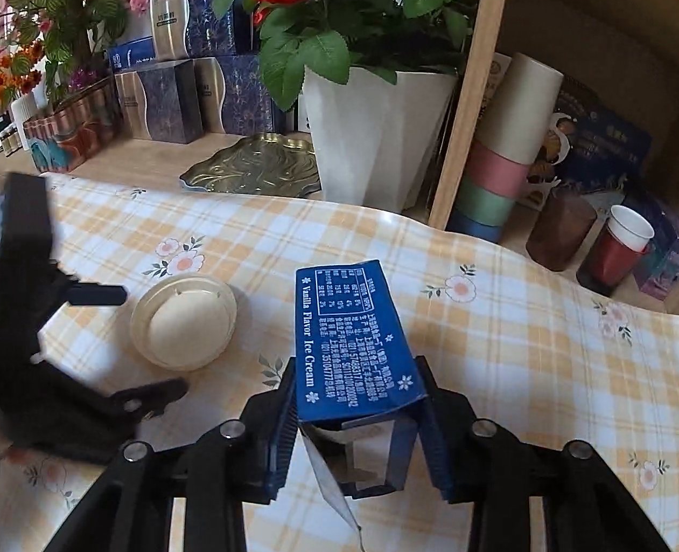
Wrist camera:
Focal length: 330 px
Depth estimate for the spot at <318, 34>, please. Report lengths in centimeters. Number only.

20.0

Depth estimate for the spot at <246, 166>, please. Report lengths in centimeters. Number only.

49.2

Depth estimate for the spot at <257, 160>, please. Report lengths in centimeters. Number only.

50.7

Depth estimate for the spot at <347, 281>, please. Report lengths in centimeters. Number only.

14.4

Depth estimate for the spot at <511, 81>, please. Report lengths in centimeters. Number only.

23.6

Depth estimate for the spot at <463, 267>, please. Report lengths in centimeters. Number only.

31.0

